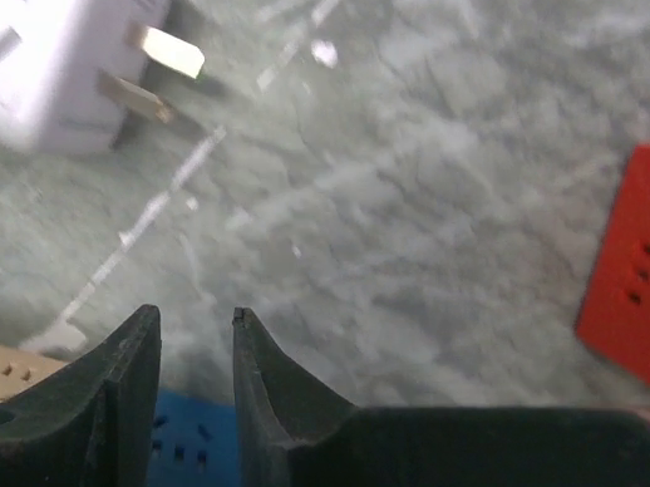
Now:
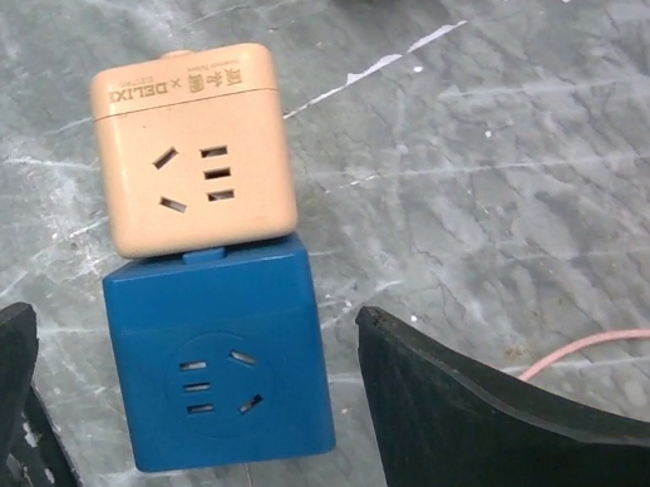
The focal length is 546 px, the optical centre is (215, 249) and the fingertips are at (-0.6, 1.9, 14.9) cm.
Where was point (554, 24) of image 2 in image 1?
[326, 96]
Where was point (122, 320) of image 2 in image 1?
out of view
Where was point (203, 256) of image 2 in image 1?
out of view
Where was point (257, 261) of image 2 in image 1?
out of view
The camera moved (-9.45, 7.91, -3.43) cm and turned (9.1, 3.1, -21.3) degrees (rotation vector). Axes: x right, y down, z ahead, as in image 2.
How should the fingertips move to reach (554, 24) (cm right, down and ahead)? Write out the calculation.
Same point in image 1: (326, 96)
Lens distortion: small
Corrected for the turn = (326, 96) rotated by (-9.1, -3.1, 21.3) degrees = (324, 229)
Parallax in x = 324 - 554 = -230 px
Pixels from centre = 324 - 215 = 109 px
Depth = (focal length * move right - pixels from centre * move ahead) / parallax = (546 * (-9.45) - 109 * (-3.43)) / (-230) = (-5159.7 - (-373.87)) / (-230) = -4785.83 / (-230) = 20.8 cm
Right of the camera ≈ 13.1 cm
Down from the camera ≈ -8.7 cm
Offset = (right, down, depth) - fingertips = (13.1, -8.7, 20.8) - (-0.6, 1.9, 14.9) = (13.7, -10.6, 5.9) cm
Would closing now pinch that exact spot? no
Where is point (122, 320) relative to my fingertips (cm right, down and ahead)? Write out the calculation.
Same point in image 1: out of view, so can't triangulate
Estimated depth ≈ 15.3 cm
Right of the camera = (x - centre x) * depth / focal length = (122 - 215) * 15.3 / 546 = -2.6 cm
Down from the camera = (y - centre y) * depth / focal length = (320 - 249) * 15.3 / 546 = 2.0 cm
Offset = (right, down, depth) - fingertips = (-2.6, 2.0, 15.3) - (-0.6, 1.9, 14.9) = (-2.0, 0.1, 0.4) cm
Would closing now pinch that exact spot? maybe
